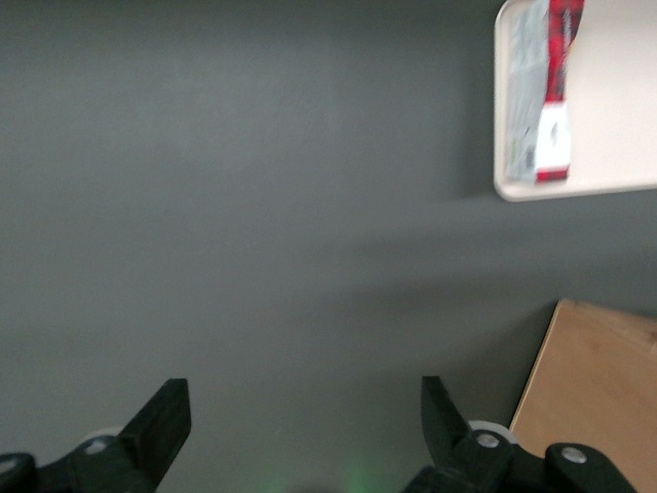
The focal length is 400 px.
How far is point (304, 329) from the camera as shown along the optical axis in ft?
2.047

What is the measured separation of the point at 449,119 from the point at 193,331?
493mm

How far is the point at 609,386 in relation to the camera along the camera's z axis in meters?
0.500

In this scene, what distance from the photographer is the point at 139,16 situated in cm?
51.1

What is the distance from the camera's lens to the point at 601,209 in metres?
0.595

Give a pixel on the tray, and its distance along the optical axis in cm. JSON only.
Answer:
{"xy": [617, 113], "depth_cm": 56.2}

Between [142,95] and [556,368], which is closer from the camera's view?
[142,95]

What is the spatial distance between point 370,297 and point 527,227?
0.850ft

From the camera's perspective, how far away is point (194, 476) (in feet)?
2.243

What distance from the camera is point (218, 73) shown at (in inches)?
20.89

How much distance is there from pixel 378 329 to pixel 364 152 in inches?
10.69

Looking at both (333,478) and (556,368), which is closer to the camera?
(556,368)

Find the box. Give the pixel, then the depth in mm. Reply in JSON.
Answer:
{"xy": [549, 92], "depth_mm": 454}

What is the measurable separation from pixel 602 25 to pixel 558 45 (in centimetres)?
16.3

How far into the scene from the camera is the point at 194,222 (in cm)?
57.7

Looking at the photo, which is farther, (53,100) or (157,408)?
(53,100)

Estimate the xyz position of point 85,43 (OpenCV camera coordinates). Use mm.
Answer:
(-320, -272, 516)

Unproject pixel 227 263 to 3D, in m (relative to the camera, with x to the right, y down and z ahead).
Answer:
(-0.155, 0.017, 0.594)

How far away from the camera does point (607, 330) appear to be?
52.4 centimetres
